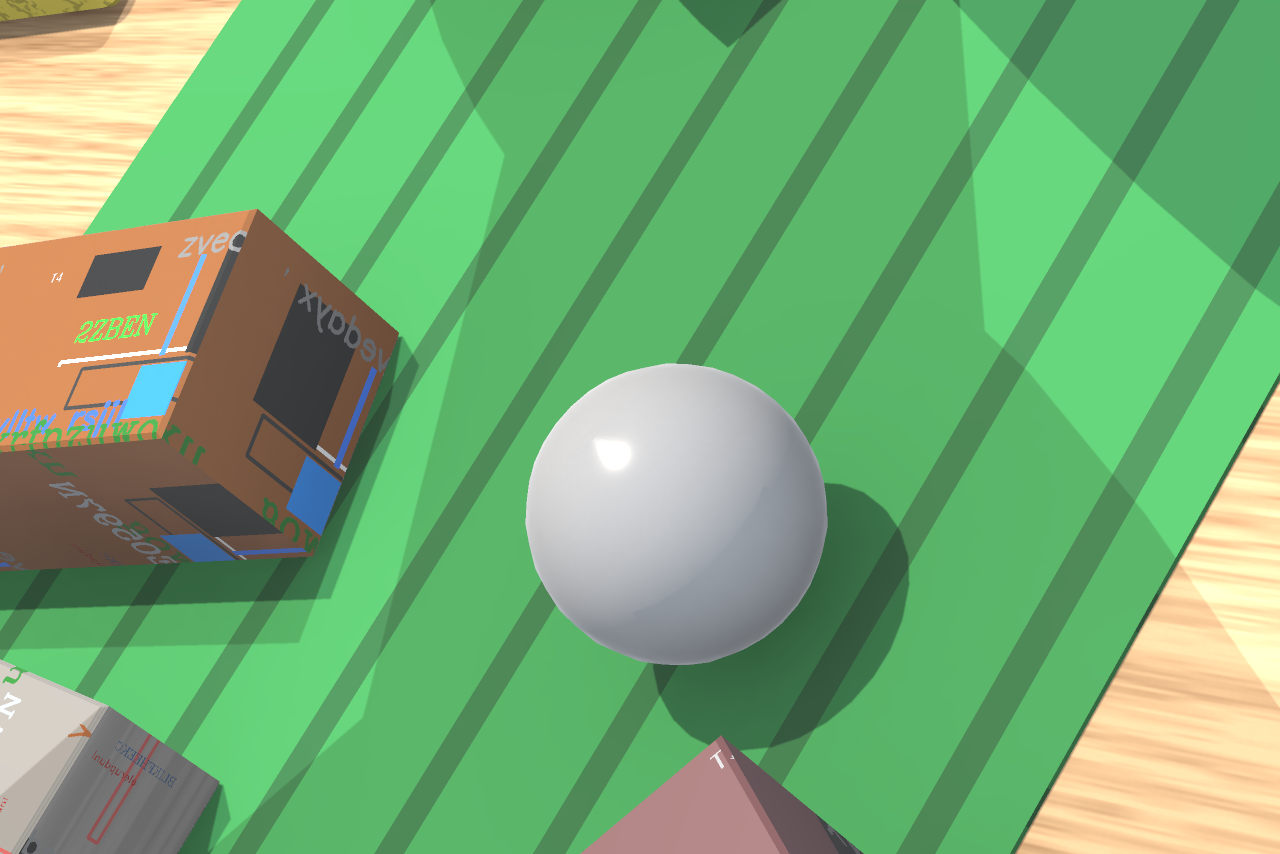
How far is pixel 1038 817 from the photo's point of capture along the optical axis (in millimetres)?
399

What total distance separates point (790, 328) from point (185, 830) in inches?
4.98

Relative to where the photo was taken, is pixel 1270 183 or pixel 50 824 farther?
pixel 50 824

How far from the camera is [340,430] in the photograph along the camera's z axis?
521mm

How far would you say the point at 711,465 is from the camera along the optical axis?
417 millimetres

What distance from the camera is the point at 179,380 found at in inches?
19.45

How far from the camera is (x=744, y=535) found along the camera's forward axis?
417 millimetres

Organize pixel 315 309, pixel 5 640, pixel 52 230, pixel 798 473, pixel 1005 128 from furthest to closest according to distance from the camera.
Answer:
pixel 52 230 > pixel 5 640 > pixel 315 309 > pixel 1005 128 > pixel 798 473

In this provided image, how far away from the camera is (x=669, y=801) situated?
0.382 m

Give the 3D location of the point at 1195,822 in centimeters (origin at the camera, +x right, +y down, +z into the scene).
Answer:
(7.0, 5.0, 38.5)

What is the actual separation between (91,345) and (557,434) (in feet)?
0.386

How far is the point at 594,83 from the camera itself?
54.1 centimetres

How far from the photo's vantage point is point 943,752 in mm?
413

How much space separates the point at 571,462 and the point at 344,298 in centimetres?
11.2

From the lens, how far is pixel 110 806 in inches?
19.01

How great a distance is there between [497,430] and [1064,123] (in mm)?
107

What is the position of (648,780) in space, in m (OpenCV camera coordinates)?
(0.001, 0.051, 0.442)

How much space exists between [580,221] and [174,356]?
7.3 centimetres

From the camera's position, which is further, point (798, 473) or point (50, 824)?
point (50, 824)

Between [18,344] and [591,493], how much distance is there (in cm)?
15.0

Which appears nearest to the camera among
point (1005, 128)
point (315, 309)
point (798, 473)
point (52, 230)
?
point (798, 473)

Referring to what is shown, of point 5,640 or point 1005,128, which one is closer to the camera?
point 1005,128

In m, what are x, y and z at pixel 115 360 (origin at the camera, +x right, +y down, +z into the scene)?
(-0.087, -0.011, 0.508)
